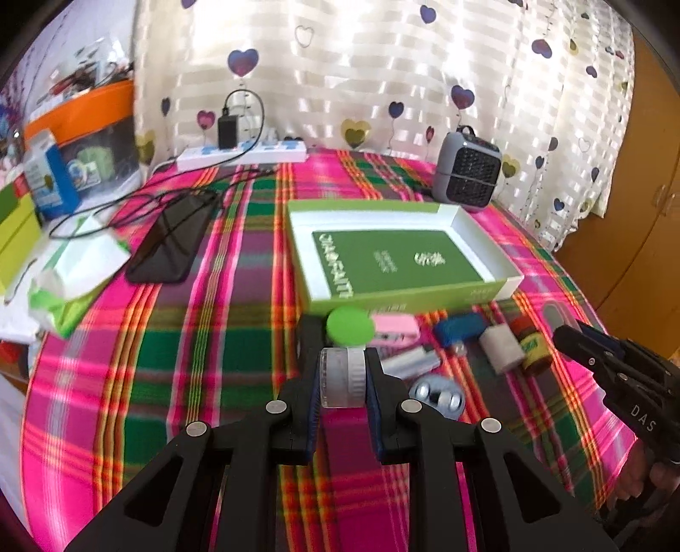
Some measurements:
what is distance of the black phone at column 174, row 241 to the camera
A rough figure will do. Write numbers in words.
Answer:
Twenty-four centimetres.
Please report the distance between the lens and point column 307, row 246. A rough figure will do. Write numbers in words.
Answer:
Twenty-seven centimetres.
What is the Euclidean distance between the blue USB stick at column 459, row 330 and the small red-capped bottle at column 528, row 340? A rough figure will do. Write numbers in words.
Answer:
Seven centimetres.
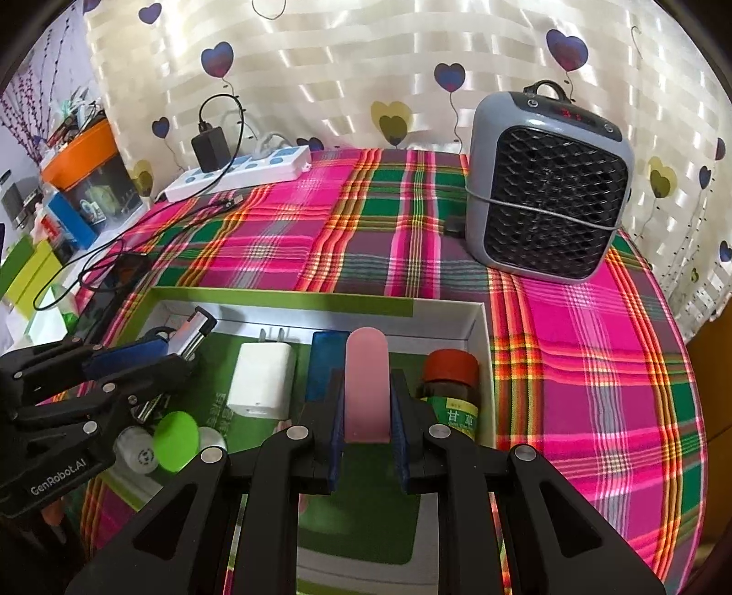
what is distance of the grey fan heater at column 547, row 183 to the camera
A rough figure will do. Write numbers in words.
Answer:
Thirteen centimetres.
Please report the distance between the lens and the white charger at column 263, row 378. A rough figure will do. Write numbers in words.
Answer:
Fourteen centimetres.
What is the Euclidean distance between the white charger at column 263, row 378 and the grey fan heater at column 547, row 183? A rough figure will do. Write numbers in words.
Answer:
Twenty centimetres.
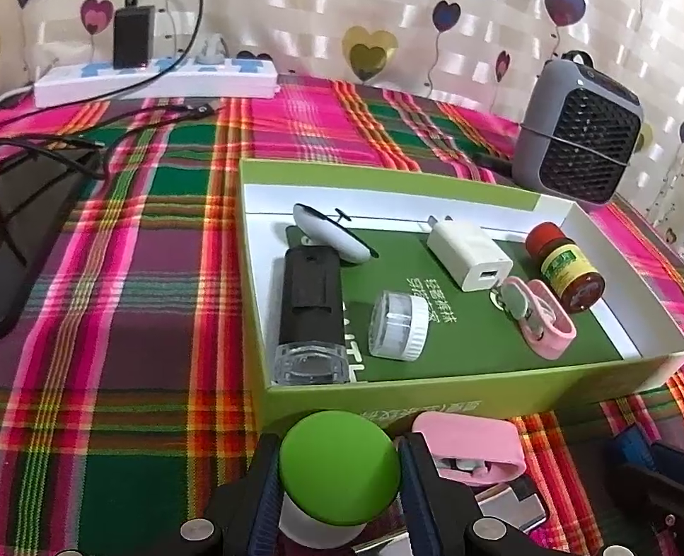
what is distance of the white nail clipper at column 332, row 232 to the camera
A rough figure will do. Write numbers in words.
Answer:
Nineteen centimetres.
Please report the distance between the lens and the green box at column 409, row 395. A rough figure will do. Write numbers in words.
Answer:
Thirteen centimetres.
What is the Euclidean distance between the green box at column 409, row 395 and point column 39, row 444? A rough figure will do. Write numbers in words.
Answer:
Thirteen centimetres.
